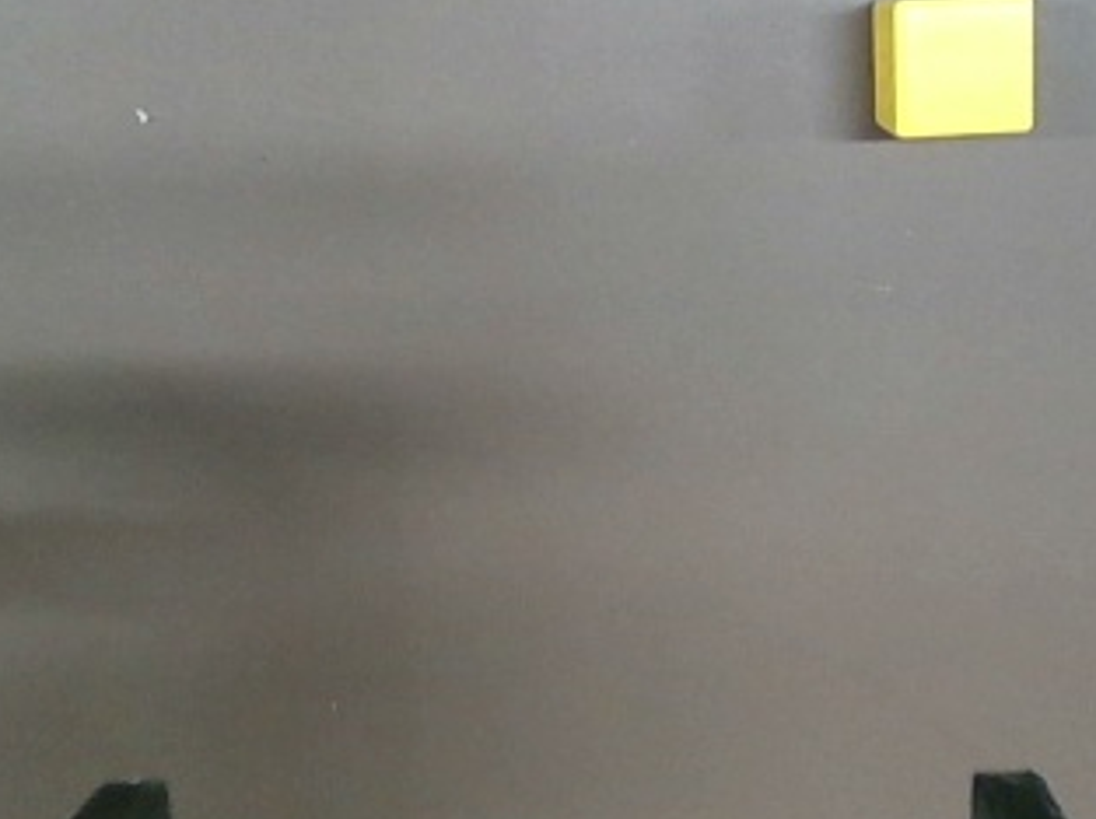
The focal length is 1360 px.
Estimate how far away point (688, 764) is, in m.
0.598
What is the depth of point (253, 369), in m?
0.559
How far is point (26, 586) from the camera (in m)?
0.580
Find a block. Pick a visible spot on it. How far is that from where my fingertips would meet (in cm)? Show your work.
Where the fingertips would meet: at (574, 799), depth ≈ 16.4 cm
Block: at (954, 68), depth ≈ 48.0 cm
Forward = object depth - fingertip depth = 48.0 - 16.4 = 31.6 cm
Right of the fingertips ≈ 11.4 cm
Down from the fingertips ≈ -14.4 cm
Distance = sqrt(forward^2 + right^2 + down^2) = sqrt(31.6^2 + 11.4^2 + (-14.4)^2) = 36.5 cm
